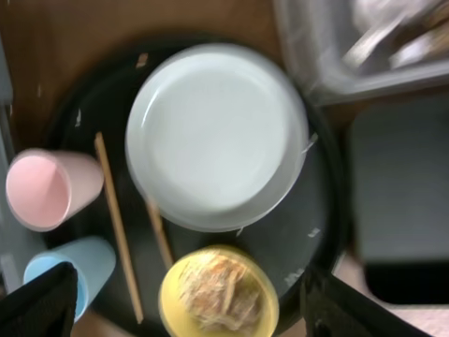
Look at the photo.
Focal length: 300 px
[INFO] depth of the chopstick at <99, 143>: 0.37 m
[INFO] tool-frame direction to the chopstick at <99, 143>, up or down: Down
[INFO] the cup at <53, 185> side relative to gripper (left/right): Left
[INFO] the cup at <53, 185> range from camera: 0.33 m
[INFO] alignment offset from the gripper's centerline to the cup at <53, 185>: Left: 0.15 m and down: 0.09 m
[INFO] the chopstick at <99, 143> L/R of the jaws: Left
